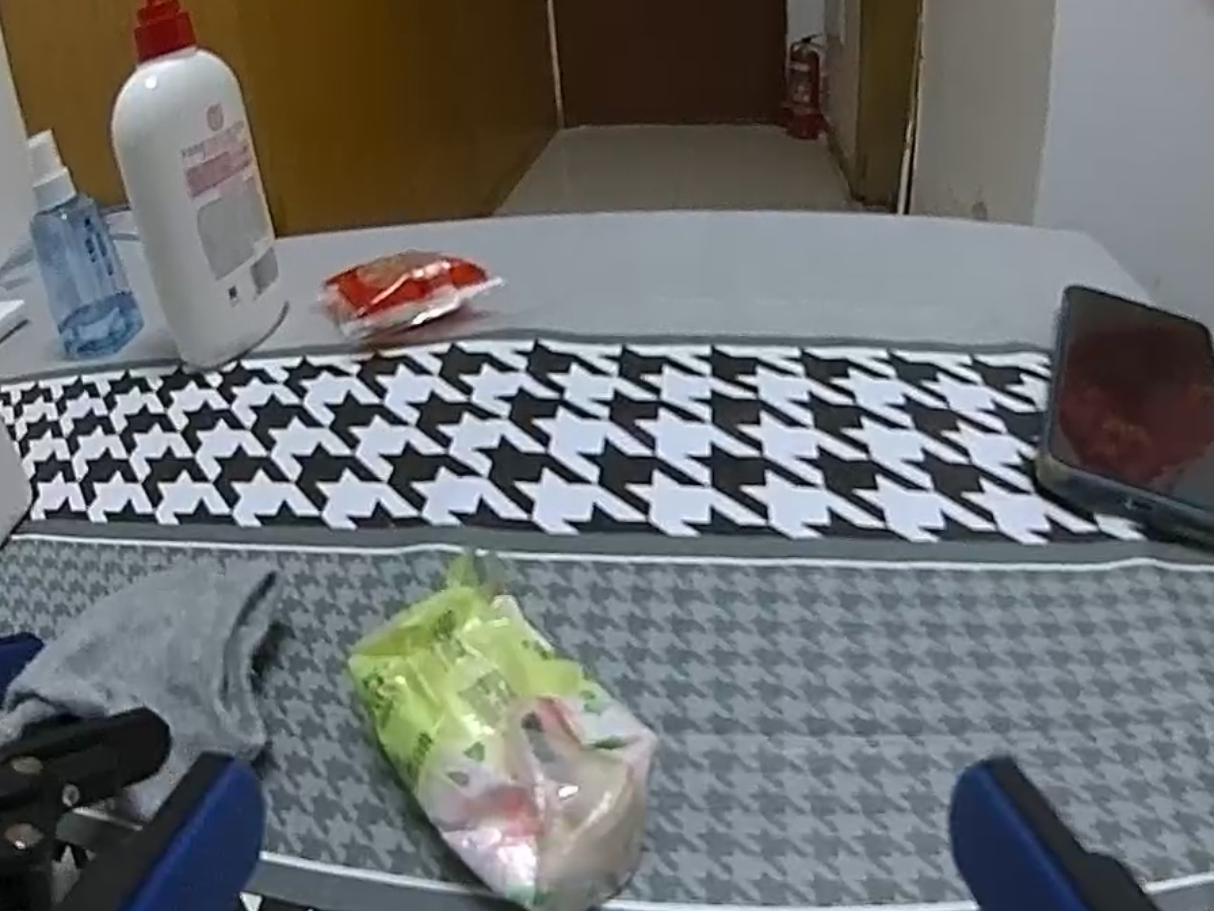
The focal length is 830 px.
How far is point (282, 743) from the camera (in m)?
0.19
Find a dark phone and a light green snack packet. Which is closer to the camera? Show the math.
Dark phone: pixel (1141, 441), depth ≈ 24.5 cm
Light green snack packet: pixel (516, 753), depth ≈ 15.4 cm
Comparison: 15.4 < 24.5
Closer to the camera: light green snack packet
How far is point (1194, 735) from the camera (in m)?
0.17
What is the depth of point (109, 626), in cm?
21.2
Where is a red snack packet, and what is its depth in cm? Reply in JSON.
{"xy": [388, 294], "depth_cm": 33.9}
